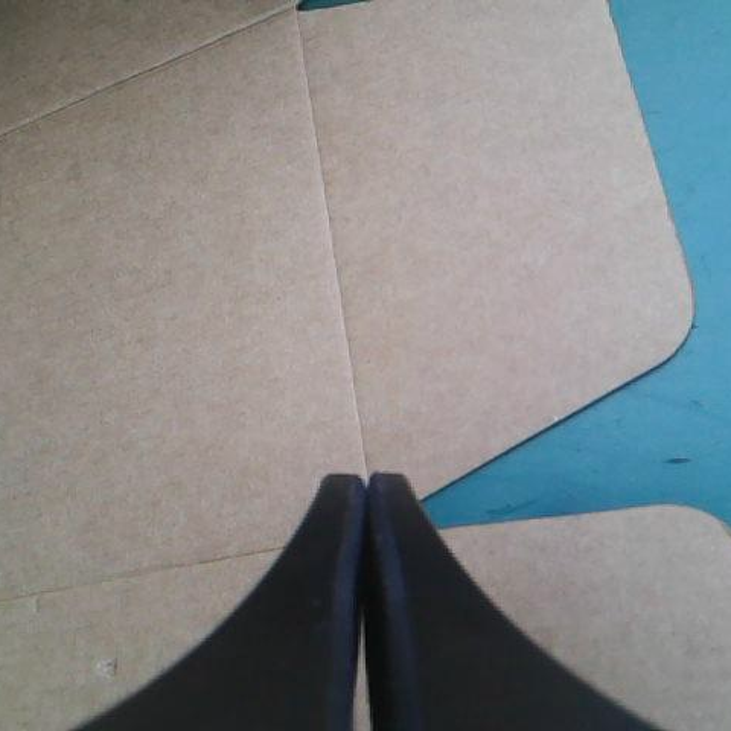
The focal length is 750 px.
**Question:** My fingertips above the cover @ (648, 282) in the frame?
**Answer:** no

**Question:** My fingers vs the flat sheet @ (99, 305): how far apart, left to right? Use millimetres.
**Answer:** 95 mm to the left

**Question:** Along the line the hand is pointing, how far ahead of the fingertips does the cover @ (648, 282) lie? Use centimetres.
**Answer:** 9.1 cm

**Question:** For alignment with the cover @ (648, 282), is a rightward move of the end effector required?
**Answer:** yes

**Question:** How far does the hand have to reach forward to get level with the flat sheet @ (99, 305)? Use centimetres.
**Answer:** 15.7 cm

